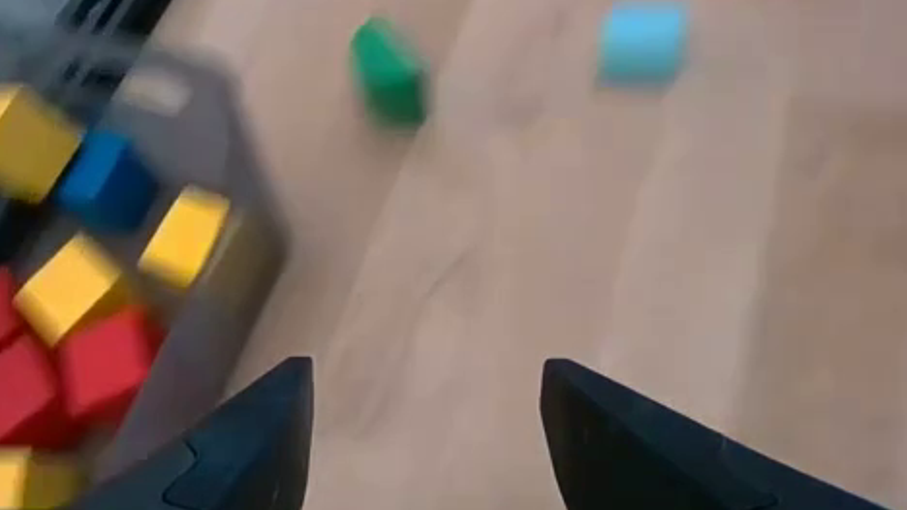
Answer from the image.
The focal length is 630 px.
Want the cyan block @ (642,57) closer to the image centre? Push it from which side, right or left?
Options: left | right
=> right
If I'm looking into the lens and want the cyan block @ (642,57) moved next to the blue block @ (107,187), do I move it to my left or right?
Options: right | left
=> right
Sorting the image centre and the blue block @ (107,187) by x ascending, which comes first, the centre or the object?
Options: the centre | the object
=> the object
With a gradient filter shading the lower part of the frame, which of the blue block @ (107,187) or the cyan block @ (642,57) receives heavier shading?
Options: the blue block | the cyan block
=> the blue block
